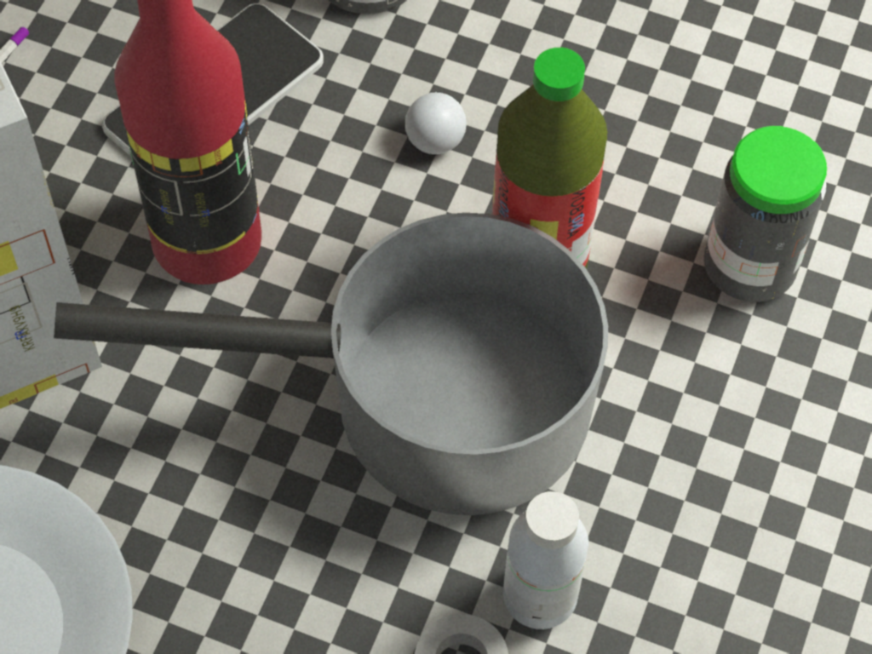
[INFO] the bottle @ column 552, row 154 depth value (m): 1.15
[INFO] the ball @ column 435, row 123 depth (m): 1.31
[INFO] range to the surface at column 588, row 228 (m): 1.24
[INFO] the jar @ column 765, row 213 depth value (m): 1.20
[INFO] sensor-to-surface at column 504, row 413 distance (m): 1.24
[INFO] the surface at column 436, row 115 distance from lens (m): 1.31
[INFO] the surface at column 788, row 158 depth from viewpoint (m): 1.20
